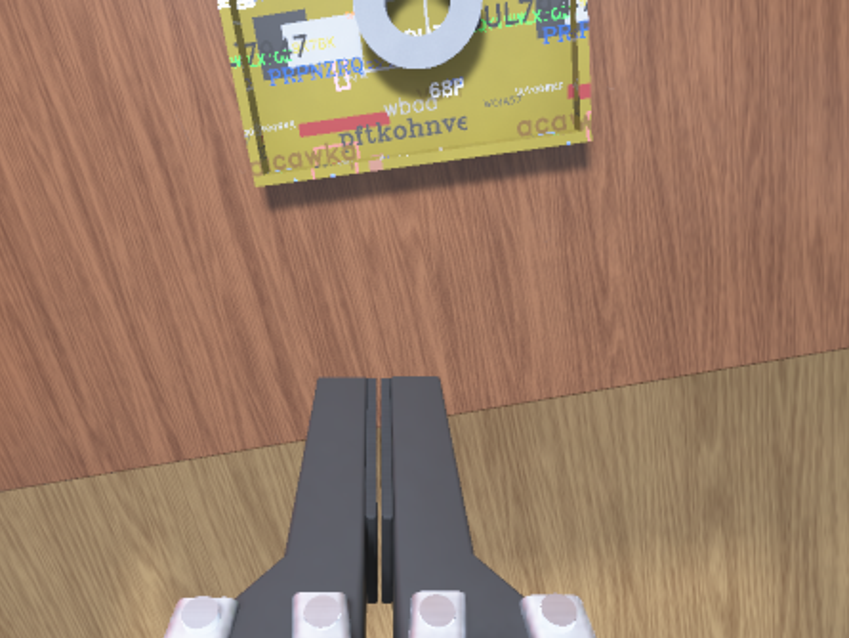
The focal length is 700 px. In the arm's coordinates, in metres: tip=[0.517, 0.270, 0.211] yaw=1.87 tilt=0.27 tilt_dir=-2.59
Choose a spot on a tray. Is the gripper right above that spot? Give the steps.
Tray: at (392, 109)
Going straight down, the gripper lands at: (412, 190)
Error right in the picture ≈ -0.011 m
Error up in the picture ≈ 0.043 m
Picture right, in the arm's axes = (cos(yaw), sin(yaw)) = (cos(1.87), sin(1.87)) = (-0.295, 0.956)
Picture up, in the arm's axes = (-sin(yaw), cos(yaw)) = (-0.956, -0.295)
Move = error right × picture right + error up × picture up = -0.011 × (-0.295, 0.956) + 0.043 × (-0.956, -0.295) = (-0.038, -0.023) m
Target = tip + move = (0.517, 0.270) + (-0.038, -0.023) = (0.479, 0.247) m
Length of the move = √((-0.038)² + (-0.023)²) = 0.044 m
Lined up (within 0.02 m)? 0.044 ≥ 0.02, so no
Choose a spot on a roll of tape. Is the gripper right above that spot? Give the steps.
Roll of tape: at (416, 46)
Going straight down, the gripper lands at: (412, 190)
Error right in the picture ≈ 0.002 m
Error up in the picture ≈ 0.074 m
Picture right, in the arm's axes = (cos(yaw), sin(yaw)) = (cos(1.87), sin(1.87)) = (-0.295, 0.956)
Picture up, in the arm's axes = (-sin(yaw), cos(yaw)) = (-0.956, -0.295)
Move = error right × picture right + error up × picture up = 0.002 × (-0.295, 0.956) + 0.074 × (-0.956, -0.295) = (-0.071, -0.020) m
Target = tip + move = (0.517, 0.270) + (-0.071, -0.020) = (0.446, 0.250) m
Length of the move = √((-0.071)² + (-0.020)²) = 0.074 m
Lined up (within 0.02 m)? 0.074 ≥ 0.02, so no
